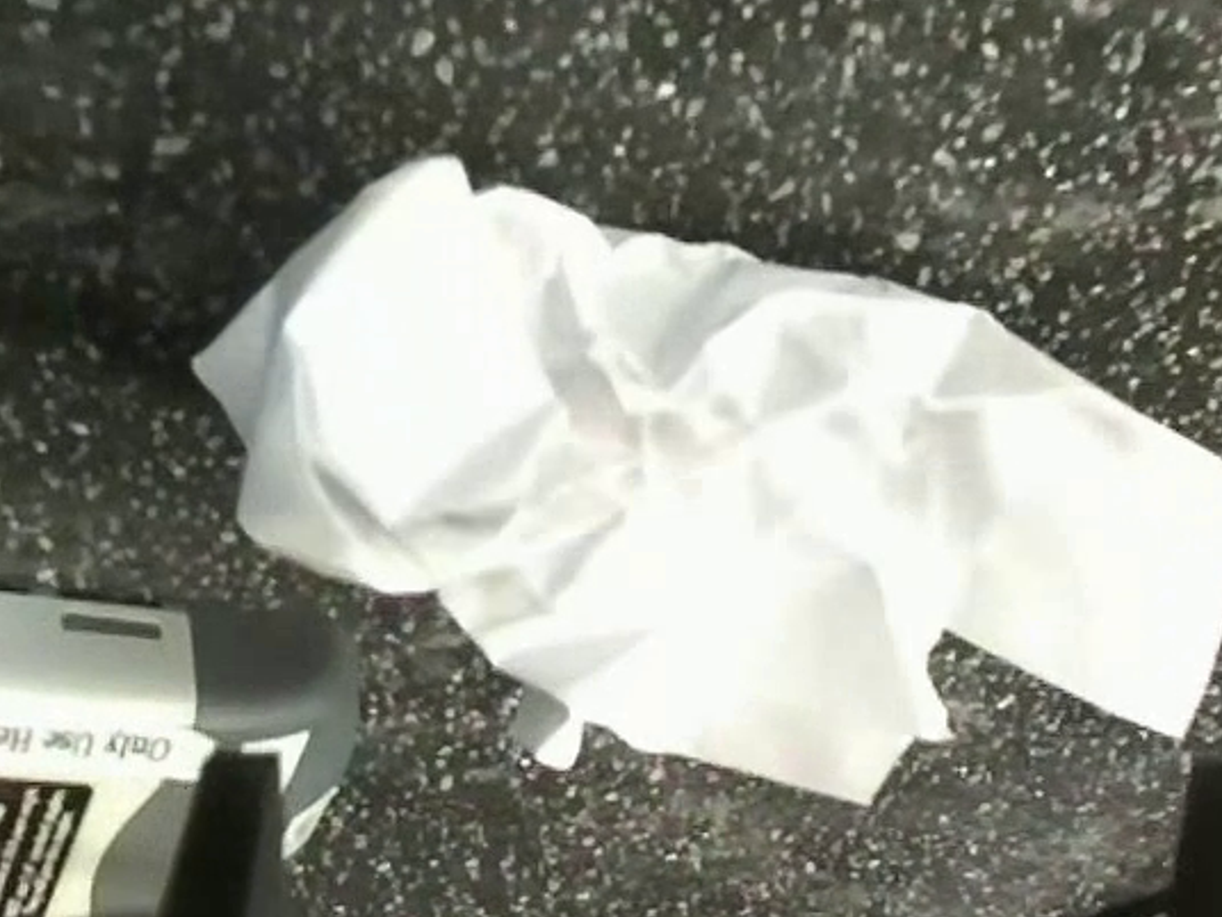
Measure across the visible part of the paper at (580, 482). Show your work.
Physical size: about 13.9 cm
Opposite edges: (200, 375), (1214, 661)
Size in pixels = sqrt((1214 - 200)^2 + (661 - 375)^2) = 1054 px
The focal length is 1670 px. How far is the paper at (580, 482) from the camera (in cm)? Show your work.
Distance from the camera = focal length * physical size / size in pixels = 1670 * 13.9 / 1054 = 22.0 cm
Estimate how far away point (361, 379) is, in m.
0.18
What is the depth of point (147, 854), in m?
0.27
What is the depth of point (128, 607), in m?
0.26
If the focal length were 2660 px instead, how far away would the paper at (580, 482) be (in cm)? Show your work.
Distance from the camera = focal length * physical size / size in pixels = 2660 * 13.9 / 1054 = 35.1 cm
